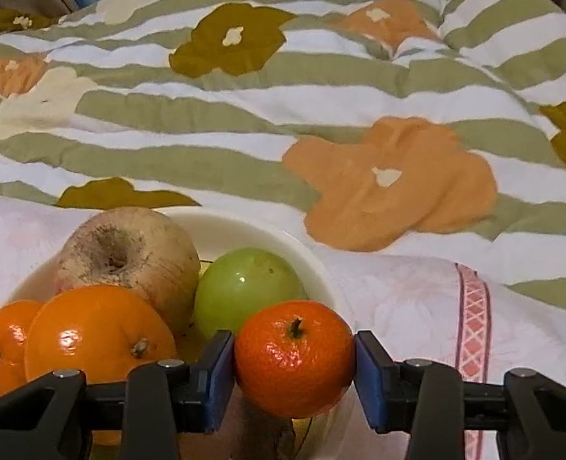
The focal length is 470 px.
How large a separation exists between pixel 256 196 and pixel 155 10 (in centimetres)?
72.2

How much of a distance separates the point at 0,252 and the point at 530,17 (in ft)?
3.063

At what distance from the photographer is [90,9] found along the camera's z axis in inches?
49.19

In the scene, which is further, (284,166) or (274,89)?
(274,89)

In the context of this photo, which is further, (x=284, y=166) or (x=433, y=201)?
(x=284, y=166)

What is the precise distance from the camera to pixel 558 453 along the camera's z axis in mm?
57

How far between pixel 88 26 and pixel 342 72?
0.833 meters

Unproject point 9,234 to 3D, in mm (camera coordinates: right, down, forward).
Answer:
(-212, 3, 330)

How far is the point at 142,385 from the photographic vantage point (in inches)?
3.48

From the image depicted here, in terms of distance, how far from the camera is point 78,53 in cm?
98.3

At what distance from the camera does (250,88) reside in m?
0.769

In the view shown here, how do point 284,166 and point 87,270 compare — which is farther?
point 284,166

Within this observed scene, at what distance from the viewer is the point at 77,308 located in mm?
160

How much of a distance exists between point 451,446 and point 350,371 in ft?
0.207

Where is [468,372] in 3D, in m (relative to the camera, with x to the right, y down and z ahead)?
(0.091, 0.070, 0.216)

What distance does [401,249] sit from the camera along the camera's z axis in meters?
0.530

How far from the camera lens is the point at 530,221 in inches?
20.02

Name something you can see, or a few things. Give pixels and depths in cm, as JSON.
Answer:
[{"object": "small mandarin", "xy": [295, 358], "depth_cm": 12.2}]
